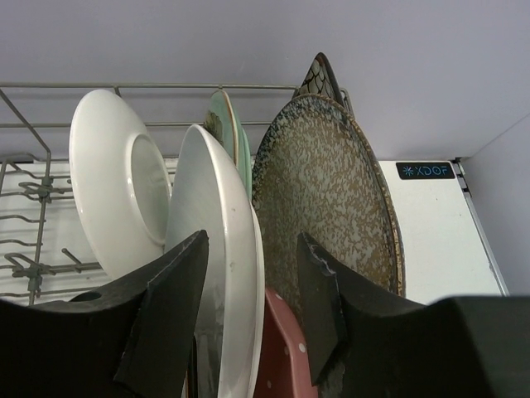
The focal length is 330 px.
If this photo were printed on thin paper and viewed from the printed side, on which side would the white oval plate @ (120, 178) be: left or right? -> Left.
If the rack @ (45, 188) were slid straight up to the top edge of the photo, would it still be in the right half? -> No.
